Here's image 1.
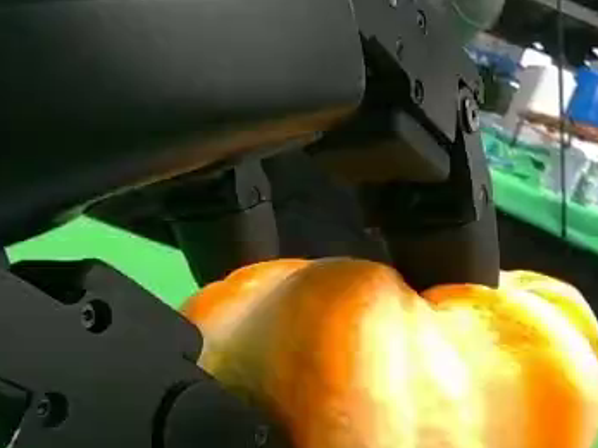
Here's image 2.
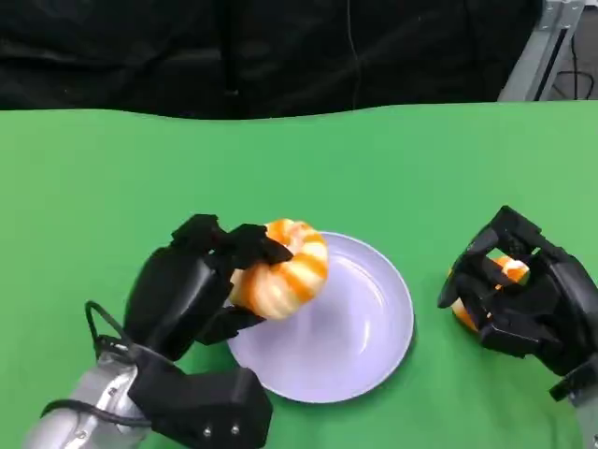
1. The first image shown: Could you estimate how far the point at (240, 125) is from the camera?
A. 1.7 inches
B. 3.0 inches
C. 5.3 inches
B
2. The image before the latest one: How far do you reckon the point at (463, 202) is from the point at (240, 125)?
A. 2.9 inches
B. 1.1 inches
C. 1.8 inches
A
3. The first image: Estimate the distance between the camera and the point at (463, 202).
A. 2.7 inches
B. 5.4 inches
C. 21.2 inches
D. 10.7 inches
B
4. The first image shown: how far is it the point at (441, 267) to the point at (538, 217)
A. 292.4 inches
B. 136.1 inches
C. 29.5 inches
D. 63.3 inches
C
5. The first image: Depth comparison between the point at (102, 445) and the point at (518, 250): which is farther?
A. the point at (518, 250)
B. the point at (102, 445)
A
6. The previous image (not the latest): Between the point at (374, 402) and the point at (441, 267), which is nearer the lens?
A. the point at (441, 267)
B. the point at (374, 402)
B
